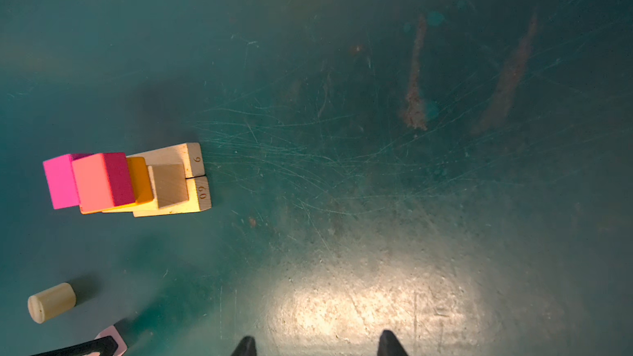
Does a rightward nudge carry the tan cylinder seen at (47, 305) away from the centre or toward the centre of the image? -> Toward the centre
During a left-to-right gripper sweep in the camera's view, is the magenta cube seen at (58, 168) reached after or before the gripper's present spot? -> Before
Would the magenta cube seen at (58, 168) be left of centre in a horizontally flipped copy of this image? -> No
